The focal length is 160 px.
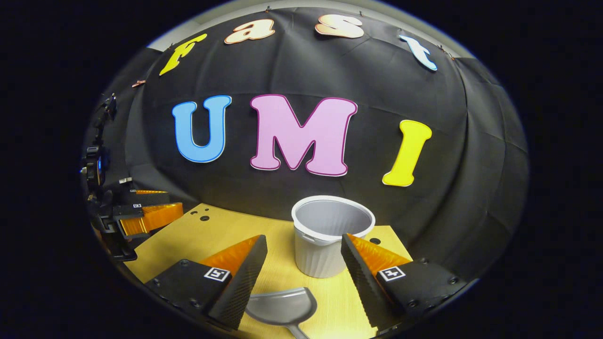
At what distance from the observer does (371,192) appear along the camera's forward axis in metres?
0.568

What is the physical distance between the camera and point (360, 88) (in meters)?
0.402

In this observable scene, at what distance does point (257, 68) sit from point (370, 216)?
2.142 ft

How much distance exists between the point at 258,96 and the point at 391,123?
0.478 meters

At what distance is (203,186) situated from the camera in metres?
0.651

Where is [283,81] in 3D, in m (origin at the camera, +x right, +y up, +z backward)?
(-0.063, 0.348, -0.413)

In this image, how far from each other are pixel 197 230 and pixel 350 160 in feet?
2.559

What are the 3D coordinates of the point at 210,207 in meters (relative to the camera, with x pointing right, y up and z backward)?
(-0.560, -0.237, -0.778)

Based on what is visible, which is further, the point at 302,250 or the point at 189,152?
the point at 189,152

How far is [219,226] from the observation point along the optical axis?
627mm

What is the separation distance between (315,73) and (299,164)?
371 mm

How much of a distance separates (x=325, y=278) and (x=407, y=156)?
1.957 feet

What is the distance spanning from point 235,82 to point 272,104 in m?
0.190

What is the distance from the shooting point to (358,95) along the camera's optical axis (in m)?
0.415

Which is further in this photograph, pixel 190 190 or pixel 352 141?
pixel 190 190

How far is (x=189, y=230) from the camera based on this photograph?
0.532 metres

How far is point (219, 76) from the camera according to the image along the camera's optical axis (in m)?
0.398

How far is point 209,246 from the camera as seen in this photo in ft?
1.567

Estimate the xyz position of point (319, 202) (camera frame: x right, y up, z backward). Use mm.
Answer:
(60, -115, -508)

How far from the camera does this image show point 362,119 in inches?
17.74
